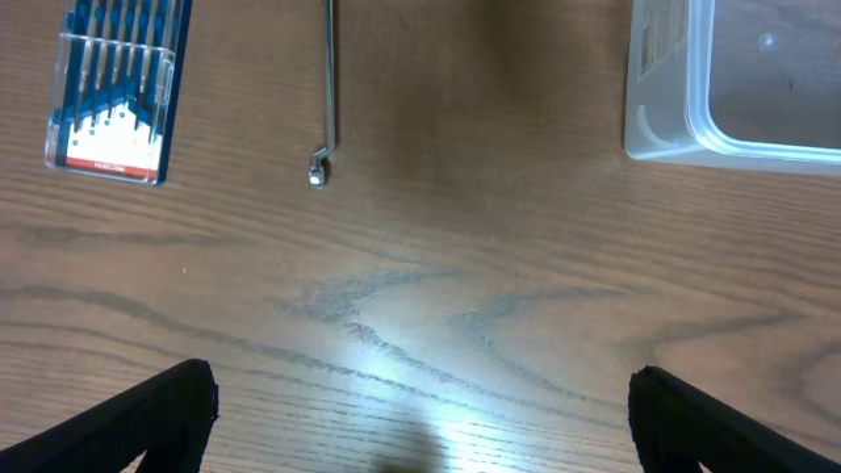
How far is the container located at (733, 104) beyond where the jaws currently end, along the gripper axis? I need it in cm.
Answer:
Approximately 20.8 centimetres.
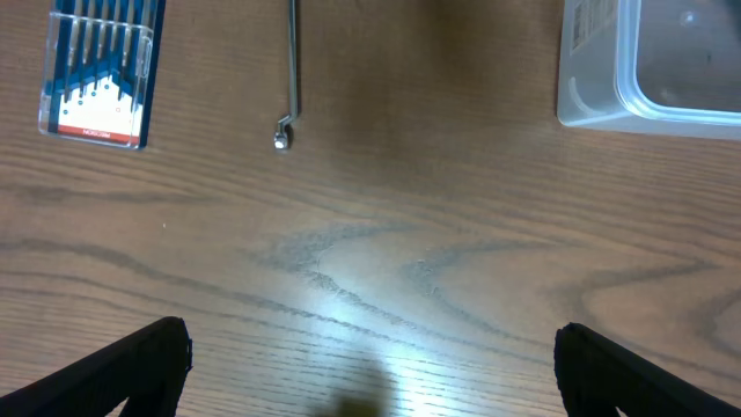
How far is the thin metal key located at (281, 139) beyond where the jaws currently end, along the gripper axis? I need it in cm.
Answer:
Approximately 19.2 centimetres.
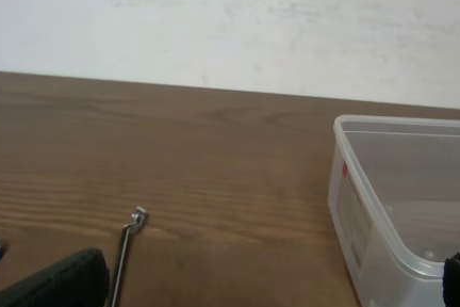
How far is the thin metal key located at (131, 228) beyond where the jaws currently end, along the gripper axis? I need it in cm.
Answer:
Approximately 18.1 centimetres.
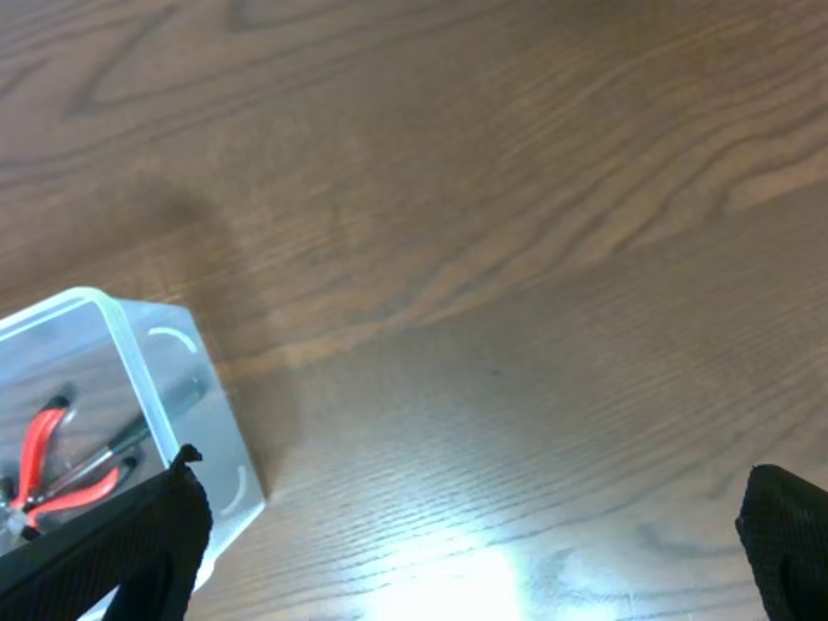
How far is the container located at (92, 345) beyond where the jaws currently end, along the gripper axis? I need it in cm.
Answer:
Approximately 29.3 centimetres.
